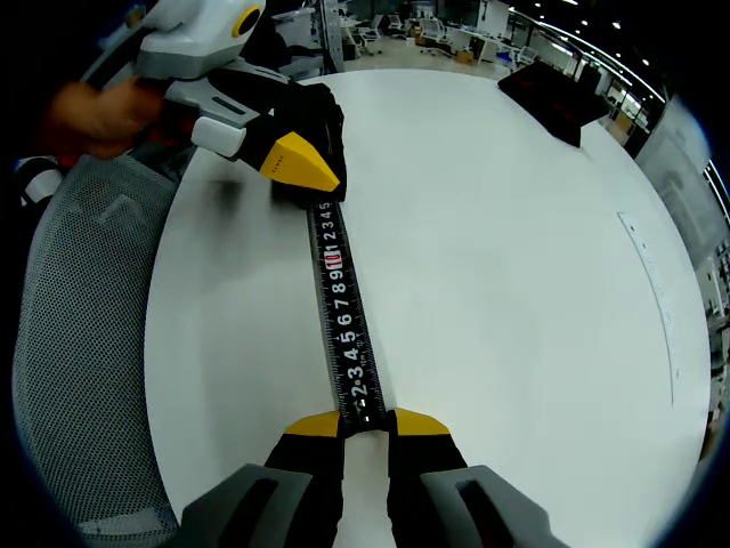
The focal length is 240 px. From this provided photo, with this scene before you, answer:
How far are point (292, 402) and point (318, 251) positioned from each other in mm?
92

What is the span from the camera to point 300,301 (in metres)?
0.153

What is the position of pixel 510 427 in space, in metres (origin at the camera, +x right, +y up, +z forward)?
(0.089, -0.085, 0.114)

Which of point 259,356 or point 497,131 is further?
point 497,131

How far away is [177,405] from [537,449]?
0.846 ft

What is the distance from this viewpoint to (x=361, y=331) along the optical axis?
0.399 ft

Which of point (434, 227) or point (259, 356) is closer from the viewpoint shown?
point (259, 356)

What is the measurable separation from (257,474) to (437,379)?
0.108 m

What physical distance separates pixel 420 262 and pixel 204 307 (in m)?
0.163

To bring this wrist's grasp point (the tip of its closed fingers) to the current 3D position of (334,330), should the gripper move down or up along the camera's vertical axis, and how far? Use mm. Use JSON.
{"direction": "up", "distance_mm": 42}

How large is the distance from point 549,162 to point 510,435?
295mm

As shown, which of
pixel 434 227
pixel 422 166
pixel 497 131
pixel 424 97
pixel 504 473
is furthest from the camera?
pixel 424 97

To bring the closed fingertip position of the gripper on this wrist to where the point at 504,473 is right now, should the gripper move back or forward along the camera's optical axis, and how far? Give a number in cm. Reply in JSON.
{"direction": "back", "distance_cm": 2.4}

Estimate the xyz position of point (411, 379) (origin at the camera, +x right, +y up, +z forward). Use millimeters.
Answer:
(25, -51, 131)

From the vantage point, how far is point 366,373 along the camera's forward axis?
0.368ft

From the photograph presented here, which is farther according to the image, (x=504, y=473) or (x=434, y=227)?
(x=434, y=227)

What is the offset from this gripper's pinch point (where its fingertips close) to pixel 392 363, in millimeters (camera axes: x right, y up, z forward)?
(11, 20, 9)

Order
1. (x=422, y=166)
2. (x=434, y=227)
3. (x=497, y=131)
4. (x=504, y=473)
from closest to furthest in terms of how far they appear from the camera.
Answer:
(x=504, y=473)
(x=434, y=227)
(x=422, y=166)
(x=497, y=131)

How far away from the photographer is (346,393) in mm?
107

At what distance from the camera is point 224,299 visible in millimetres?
156

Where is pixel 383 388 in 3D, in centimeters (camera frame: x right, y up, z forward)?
(0.9, -5.6, 13.0)

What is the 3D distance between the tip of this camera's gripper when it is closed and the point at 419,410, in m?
0.026

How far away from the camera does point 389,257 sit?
0.531 ft

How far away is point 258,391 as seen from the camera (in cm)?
13.1

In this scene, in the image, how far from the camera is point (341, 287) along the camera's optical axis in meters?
0.132

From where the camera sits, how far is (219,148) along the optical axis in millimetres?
109
